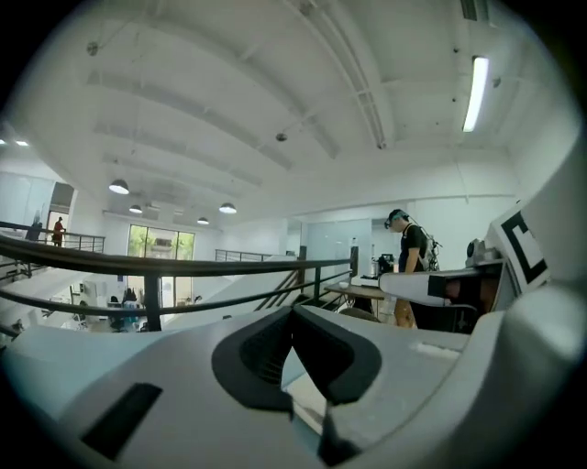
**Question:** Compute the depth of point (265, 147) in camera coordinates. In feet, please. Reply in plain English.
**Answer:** The depth is 10.6 ft.

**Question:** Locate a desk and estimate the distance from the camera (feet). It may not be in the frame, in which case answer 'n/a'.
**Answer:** (367, 289), 4.4 ft

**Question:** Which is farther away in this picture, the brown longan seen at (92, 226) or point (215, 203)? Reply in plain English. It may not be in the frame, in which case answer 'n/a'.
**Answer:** n/a

